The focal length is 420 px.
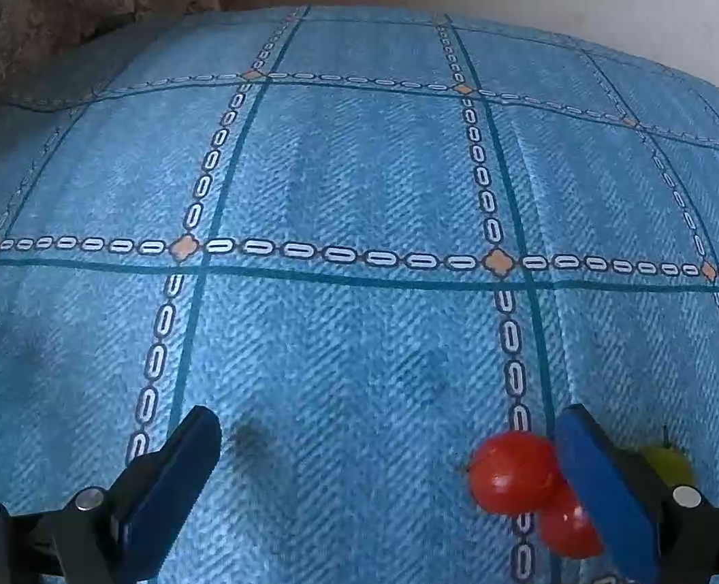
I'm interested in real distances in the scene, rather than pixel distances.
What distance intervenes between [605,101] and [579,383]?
0.226 meters

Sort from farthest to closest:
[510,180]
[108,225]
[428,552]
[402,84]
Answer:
1. [402,84]
2. [510,180]
3. [108,225]
4. [428,552]

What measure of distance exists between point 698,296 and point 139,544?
23.3 cm

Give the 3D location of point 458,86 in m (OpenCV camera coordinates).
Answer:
(0.059, -0.126, 0.231)

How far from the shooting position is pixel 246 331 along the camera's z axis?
14.1 cm

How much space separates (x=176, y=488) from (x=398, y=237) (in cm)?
12.1

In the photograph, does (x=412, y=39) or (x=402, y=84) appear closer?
(x=402, y=84)

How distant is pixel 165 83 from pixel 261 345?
0.643 ft

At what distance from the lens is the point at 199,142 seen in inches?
7.48

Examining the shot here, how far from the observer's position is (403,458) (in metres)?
0.123

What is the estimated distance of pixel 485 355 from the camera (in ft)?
0.464

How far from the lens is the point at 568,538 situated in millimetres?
94

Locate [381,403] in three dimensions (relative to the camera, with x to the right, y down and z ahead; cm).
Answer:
(0.7, 3.6, 13.1)

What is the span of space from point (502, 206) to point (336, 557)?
0.153 metres

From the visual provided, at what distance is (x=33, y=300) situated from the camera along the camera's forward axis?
14.3 centimetres

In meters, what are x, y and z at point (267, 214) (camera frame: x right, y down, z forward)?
(-0.038, -0.032, 0.167)

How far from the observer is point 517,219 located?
0.568ft

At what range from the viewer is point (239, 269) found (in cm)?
15.3

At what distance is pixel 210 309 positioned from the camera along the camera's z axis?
0.145 meters

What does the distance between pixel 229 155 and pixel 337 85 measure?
0.082m

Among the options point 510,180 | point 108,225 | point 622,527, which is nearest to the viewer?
point 622,527

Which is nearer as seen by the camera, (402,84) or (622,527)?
(622,527)

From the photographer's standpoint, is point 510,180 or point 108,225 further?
point 510,180
